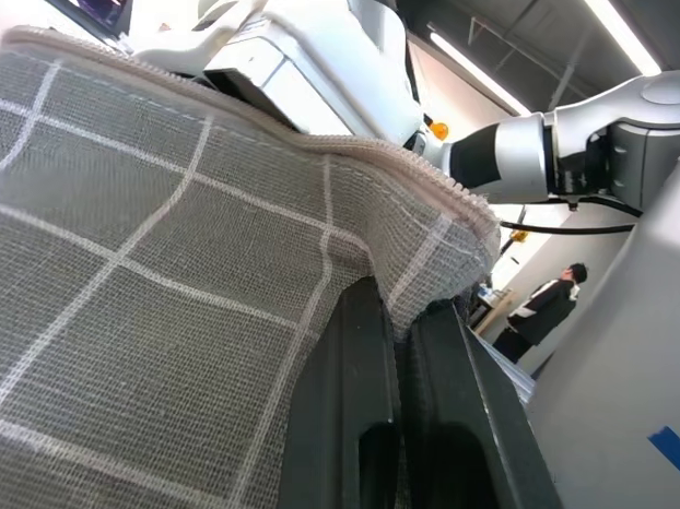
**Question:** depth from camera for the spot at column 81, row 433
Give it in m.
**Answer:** 0.078 m.

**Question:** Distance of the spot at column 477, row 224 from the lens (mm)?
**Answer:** 76 mm.

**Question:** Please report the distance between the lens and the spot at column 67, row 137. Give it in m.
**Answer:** 0.115 m.

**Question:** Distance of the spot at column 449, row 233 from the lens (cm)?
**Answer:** 7.6 cm.

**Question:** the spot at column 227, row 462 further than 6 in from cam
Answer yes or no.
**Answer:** No.

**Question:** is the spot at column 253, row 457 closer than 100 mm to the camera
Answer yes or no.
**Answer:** Yes.

